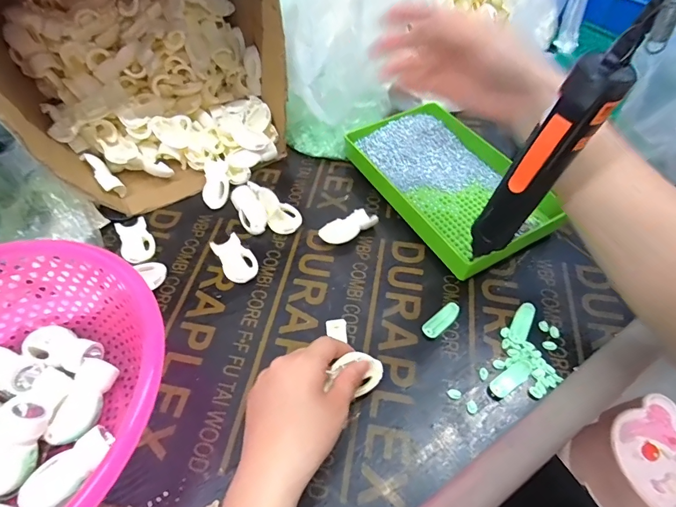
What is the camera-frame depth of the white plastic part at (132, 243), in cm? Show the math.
Edge pixels: (138, 217), (150, 259)
Real span parallel to the image plane ~ 5.0 cm
Apparent span = sqrt((150 - 138)**2 + (259 - 217)**2) = 44 px
Focal length ~ 400 px
Depth = focal length * real span / apparent span = 400 * 5.0 / 44 = 45.5 cm
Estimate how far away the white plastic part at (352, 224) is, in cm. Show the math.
Edge pixels: (323, 241), (375, 215)
Real span parallel to the image plane ~ 6.7 cm
Apparent span = sqrt((375 - 323)**2 + (241 - 215)**2) = 58 px
Depth = focal length * real span / apparent span = 400 * 6.7 / 58 = 46.2 cm
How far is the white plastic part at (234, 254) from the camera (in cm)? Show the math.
Edge pixels: (230, 234), (253, 278)
Real span parallel to the image plane ~ 5.5 cm
Apparent span = sqrt((253 - 230)**2 + (278 - 234)**2) = 50 px
Depth = focal length * real span / apparent span = 400 * 5.5 / 50 = 44.0 cm
